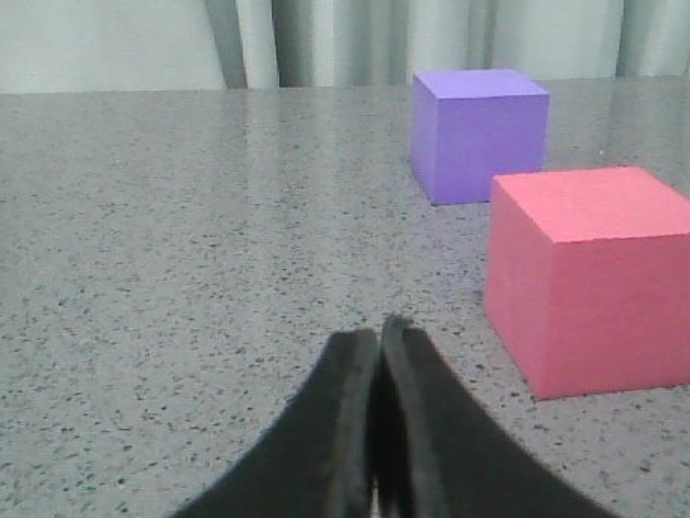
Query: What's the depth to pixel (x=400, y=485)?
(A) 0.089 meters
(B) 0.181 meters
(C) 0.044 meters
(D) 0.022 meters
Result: A
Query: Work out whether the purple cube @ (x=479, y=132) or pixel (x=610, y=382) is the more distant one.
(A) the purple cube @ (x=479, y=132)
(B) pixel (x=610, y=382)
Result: A
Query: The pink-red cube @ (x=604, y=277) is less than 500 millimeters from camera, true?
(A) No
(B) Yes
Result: B
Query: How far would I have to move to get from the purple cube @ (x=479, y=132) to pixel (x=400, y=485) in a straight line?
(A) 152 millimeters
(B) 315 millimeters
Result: B
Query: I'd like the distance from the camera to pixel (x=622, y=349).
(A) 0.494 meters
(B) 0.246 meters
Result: B
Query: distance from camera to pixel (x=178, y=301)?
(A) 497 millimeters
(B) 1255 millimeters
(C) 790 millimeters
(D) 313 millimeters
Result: D
